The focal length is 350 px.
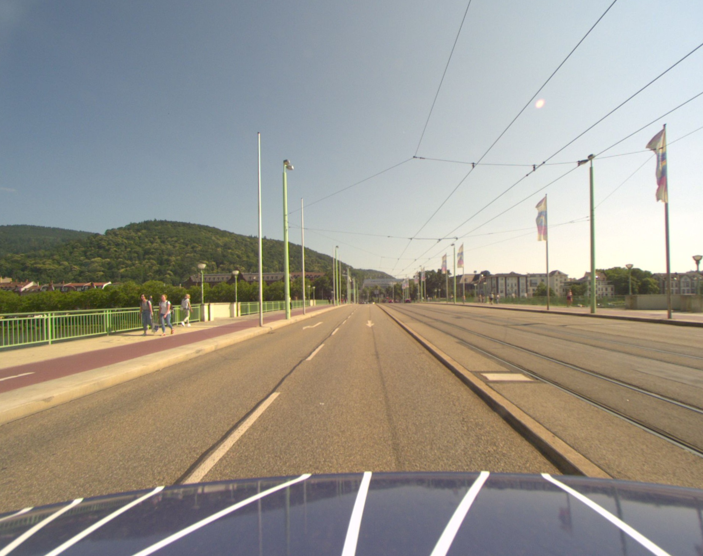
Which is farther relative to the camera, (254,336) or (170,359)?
(254,336)

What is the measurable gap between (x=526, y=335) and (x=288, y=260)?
16135mm

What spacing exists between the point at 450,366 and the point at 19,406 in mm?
7471

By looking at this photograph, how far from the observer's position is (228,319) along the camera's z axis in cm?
2437

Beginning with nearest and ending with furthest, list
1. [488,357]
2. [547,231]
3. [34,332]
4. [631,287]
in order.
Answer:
[488,357], [34,332], [631,287], [547,231]

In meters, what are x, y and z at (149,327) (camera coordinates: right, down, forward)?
(-8.00, 2.01, 14.10)

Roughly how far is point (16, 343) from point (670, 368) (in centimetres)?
1652

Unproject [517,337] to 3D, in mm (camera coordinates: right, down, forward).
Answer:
(5880, 2099, 11837)

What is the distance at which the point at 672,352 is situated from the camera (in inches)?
318

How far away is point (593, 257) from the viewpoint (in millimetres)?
22843

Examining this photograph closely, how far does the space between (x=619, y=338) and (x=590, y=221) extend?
14499mm

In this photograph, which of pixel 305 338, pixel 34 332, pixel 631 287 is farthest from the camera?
pixel 631 287

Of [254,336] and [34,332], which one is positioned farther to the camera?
[254,336]

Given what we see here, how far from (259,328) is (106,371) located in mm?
9776

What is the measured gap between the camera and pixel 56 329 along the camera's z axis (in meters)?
11.7

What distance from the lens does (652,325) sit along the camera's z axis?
16.2m

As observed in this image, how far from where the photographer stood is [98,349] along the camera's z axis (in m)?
11.3

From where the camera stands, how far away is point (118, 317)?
14434mm

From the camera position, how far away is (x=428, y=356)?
9099 millimetres

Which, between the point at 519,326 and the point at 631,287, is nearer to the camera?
the point at 519,326

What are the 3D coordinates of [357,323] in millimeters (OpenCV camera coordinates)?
(409, 2823, 21303)

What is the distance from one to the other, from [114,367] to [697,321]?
23491 mm

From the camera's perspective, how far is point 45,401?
562 centimetres
